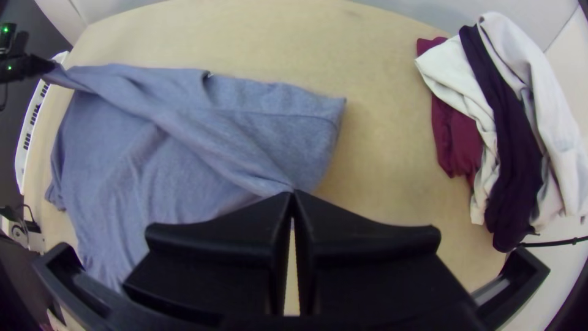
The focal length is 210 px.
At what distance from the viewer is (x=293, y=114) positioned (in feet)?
0.72

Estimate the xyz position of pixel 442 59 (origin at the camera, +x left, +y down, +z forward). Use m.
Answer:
(-0.187, -0.103, 0.205)

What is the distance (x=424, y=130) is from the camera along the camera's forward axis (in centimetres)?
22.5

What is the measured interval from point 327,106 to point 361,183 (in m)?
0.09

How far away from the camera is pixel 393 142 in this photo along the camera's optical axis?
8.70 inches

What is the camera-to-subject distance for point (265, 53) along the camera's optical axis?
0.27 m

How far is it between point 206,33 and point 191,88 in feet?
0.41

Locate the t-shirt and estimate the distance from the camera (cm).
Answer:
(147, 165), 21.8 cm

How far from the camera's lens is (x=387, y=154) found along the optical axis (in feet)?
0.71

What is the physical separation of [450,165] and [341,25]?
0.815ft

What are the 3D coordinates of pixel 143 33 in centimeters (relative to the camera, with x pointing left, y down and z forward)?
(31.2, -22.1, 30.7)

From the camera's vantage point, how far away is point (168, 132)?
8.57 inches

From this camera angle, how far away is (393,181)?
20.7 centimetres

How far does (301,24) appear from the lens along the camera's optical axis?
0.28 metres

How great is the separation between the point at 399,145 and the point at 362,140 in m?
0.05

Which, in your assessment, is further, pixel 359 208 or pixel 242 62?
pixel 242 62

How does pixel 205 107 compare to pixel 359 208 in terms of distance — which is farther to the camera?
pixel 205 107

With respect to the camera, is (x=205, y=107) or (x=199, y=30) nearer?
(x=205, y=107)
